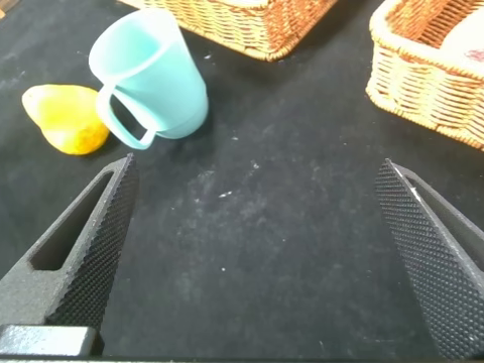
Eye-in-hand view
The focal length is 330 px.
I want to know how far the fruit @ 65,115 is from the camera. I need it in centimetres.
31.9 cm
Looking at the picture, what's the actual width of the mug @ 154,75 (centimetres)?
8.8 cm
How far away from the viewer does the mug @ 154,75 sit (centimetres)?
25.6 cm
